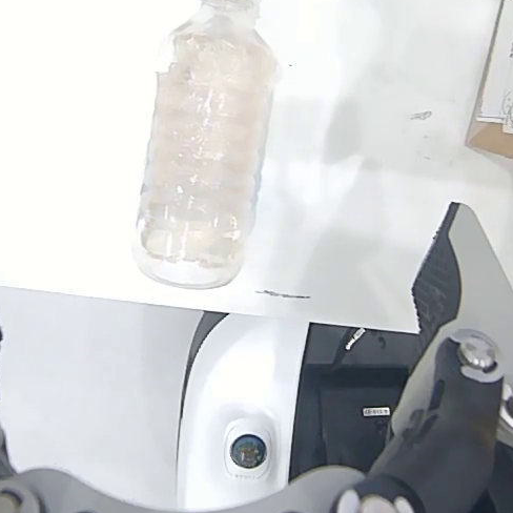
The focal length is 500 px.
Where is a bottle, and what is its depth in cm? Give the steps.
Position in the image: (214, 73)
Opposite edges: (153, 114), (266, 130)
Size in pixels = √((266 − 153)² + (130 − 114)²) = 114 px
Physical size ≈ 6.3 cm
Distance = focal length × physical size ÷ size in pixels = 500 × 6.3 ÷ 114 = 27.6 cm
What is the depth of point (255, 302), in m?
0.346
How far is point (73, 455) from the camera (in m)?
1.094
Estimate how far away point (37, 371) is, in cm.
106.3
